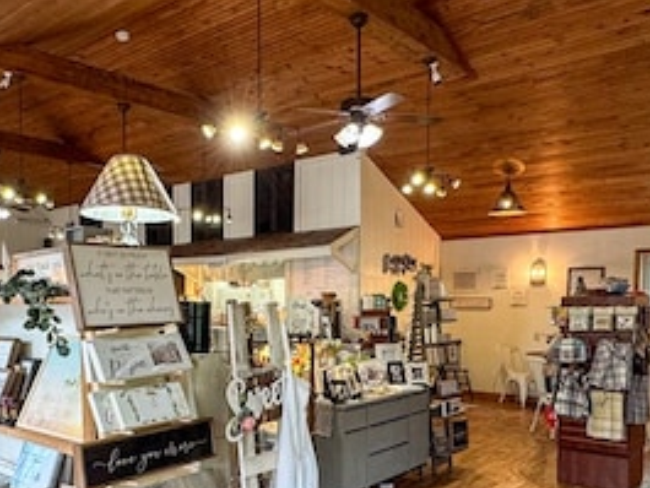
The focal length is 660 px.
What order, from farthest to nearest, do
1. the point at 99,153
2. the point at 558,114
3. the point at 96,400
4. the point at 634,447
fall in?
the point at 99,153 > the point at 558,114 > the point at 634,447 > the point at 96,400

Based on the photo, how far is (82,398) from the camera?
2.14 m

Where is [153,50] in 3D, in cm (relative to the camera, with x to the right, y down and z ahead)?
(-178, -190, 678)

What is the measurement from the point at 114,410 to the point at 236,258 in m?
7.03

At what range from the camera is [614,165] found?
25.9ft

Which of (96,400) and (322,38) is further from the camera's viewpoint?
(322,38)

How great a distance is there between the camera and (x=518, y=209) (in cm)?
755

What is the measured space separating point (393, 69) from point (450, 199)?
3023mm

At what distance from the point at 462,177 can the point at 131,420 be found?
698cm

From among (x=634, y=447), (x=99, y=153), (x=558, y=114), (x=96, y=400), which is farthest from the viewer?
(x=99, y=153)

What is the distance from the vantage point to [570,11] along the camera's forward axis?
5.63 m

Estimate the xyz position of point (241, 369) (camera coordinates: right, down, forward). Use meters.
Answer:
(-0.32, 0.47, 2.36)

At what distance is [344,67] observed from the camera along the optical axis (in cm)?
681

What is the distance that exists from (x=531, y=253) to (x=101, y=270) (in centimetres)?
890

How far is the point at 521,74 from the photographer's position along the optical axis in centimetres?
646

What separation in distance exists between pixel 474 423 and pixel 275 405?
6.59 metres

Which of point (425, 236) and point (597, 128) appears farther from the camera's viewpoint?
point (425, 236)

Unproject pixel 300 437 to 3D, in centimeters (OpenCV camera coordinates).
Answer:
(-11, 77, 252)

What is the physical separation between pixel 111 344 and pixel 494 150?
635cm

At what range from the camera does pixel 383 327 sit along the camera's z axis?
290 inches

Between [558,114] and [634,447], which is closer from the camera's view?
[634,447]

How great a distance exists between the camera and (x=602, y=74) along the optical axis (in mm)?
6299

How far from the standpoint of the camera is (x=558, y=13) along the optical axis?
567cm
